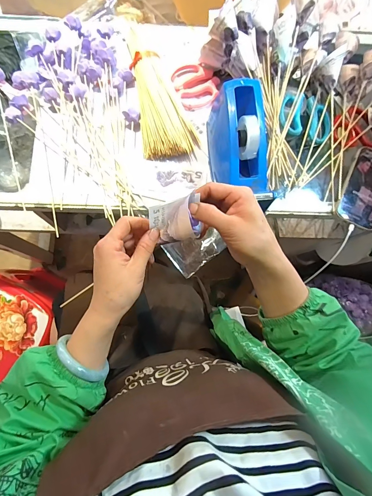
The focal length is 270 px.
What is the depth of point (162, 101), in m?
0.48
